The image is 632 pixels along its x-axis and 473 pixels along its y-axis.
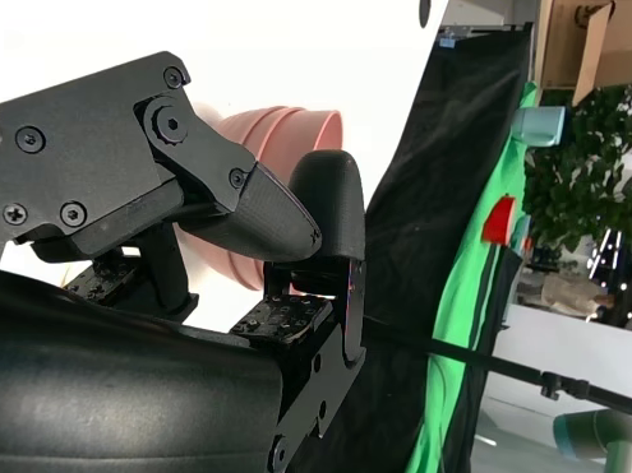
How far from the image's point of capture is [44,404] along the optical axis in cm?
5.6

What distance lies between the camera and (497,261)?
3.997 ft

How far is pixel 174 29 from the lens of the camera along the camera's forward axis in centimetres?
29.5

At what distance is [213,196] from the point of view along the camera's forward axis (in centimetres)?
9.7

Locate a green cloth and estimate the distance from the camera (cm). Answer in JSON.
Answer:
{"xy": [444, 384], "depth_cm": 95.8}

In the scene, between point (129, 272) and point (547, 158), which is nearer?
point (129, 272)

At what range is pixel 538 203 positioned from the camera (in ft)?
11.558

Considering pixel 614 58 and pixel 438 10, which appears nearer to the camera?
pixel 438 10

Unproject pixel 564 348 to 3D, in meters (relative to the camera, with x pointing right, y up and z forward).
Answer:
(0.977, -0.443, 2.004)

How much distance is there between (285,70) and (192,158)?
1.149 ft

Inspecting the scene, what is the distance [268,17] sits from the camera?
38.4 centimetres

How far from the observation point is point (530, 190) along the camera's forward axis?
3532mm

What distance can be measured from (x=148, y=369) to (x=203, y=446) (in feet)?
0.051

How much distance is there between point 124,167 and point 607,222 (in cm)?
395.5

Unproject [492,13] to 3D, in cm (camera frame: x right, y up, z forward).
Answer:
(64.7, 82.2, 188.8)

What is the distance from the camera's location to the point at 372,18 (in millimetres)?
573

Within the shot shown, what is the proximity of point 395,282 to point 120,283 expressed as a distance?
889mm

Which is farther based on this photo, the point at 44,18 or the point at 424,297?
the point at 424,297
